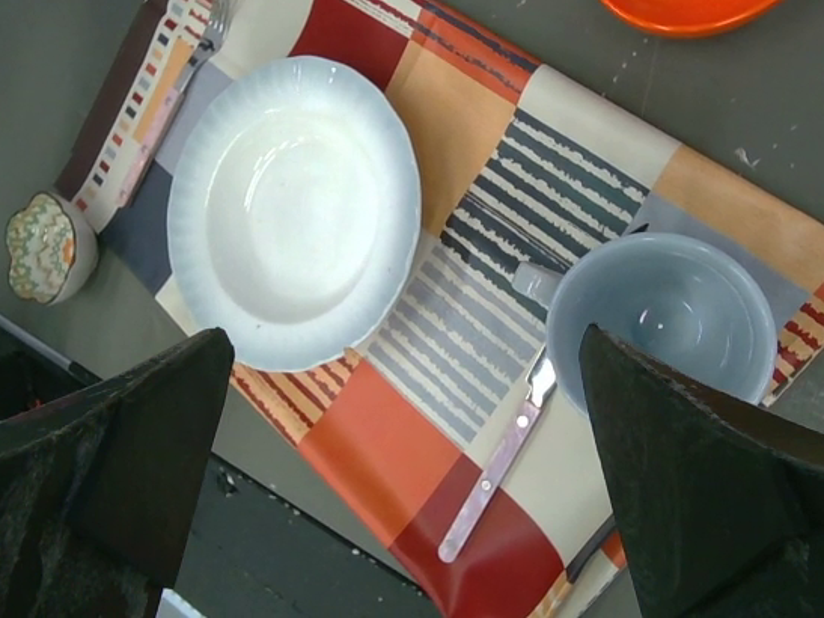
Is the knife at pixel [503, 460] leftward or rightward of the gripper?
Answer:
right
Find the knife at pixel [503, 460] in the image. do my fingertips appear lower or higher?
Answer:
higher
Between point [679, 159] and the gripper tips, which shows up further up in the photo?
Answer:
point [679, 159]
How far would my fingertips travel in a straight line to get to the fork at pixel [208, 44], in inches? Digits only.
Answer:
16.5
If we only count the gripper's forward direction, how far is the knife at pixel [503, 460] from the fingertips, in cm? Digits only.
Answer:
5.5
